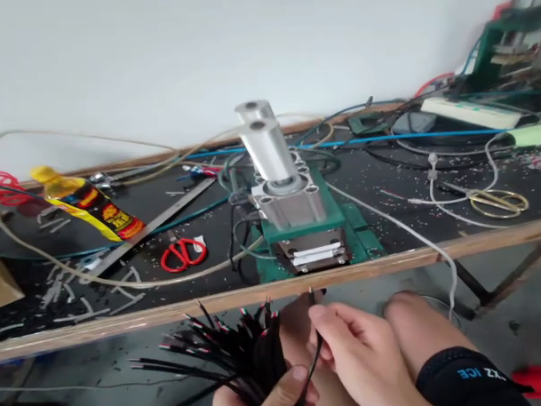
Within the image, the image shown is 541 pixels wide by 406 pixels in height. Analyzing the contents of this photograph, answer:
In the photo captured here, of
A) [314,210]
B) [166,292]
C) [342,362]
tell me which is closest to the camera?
[342,362]

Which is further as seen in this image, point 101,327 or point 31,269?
point 31,269

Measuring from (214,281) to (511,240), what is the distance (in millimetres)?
436

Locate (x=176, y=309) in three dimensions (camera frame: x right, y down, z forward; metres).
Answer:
(-0.128, 0.196, 0.382)

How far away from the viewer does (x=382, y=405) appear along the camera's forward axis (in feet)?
0.550

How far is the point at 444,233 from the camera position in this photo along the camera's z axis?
15.01 inches

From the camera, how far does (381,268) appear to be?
34.2 cm

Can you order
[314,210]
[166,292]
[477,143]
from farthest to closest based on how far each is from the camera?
[477,143], [166,292], [314,210]

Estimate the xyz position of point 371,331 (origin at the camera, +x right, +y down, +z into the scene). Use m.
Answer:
(0.082, 0.139, 0.201)

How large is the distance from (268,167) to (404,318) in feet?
1.472

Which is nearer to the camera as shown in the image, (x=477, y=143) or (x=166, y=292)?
(x=166, y=292)

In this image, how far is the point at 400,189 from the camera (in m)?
0.493

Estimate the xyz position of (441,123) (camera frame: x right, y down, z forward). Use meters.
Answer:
(0.425, -0.260, 0.678)

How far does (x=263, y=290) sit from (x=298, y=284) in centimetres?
4.9

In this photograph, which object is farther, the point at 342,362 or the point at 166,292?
the point at 166,292

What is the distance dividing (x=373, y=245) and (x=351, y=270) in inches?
2.45

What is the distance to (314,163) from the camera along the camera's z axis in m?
0.358

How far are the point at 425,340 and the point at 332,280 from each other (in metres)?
0.239

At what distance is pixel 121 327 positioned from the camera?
14.76 inches

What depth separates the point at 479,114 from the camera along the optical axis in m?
0.589

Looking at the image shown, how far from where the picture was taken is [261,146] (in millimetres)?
212

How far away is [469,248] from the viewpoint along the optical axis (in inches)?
13.63

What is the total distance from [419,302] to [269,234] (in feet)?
1.316
